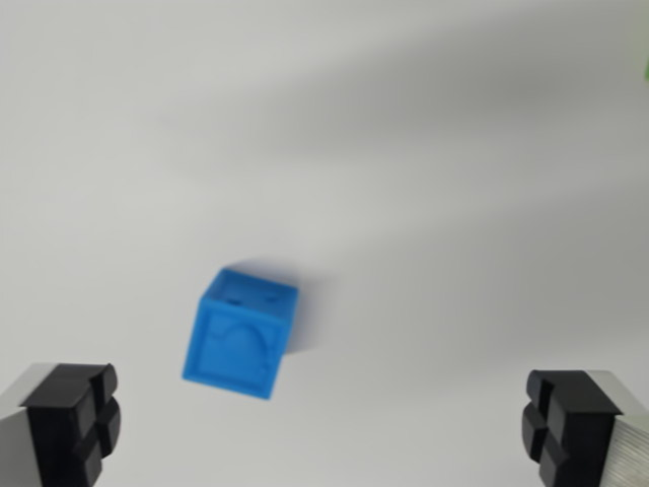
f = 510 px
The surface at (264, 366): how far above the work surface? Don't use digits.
fifty-two millimetres
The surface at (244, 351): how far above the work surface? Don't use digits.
fifty-one millimetres
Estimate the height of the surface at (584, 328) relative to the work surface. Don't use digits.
zero millimetres
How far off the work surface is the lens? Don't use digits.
three hundred nineteen millimetres
